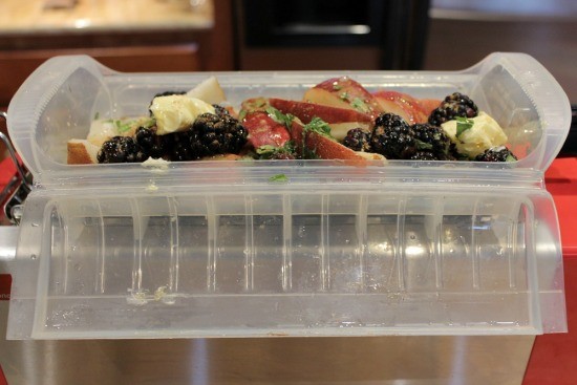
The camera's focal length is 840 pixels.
Measure the green herb garnish at (275, 151) to the pile of blackberry at (178, 142), straight line. In cm, please. 4.6
Measure the transparent plastic container at (290, 221) to the blackberry at (217, 134), straight line. In cm, please. 5.5
Measure the spot at (519, 215) to the apple slice at (325, 114), straight line. In cm, please. 10.9
Measure the butter pat at (177, 112) to the spot at (106, 284), straight line. In cm, please. 8.7
Measure the spot at (177, 254) to the spot at (254, 301), straight line. In cm, please. 4.1
What's the z-distance of the apple slice at (325, 114) from the camera, in cm? 42.4
